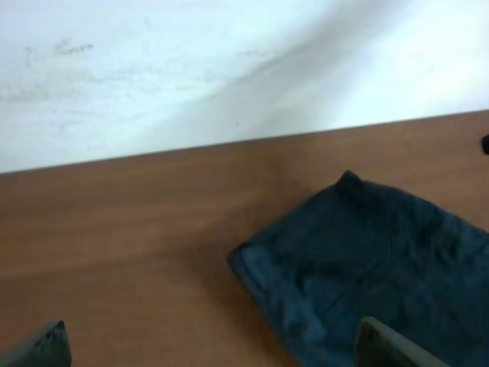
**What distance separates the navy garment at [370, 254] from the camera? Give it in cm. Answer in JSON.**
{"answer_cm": 42.3}

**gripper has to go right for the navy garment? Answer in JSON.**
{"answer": true}

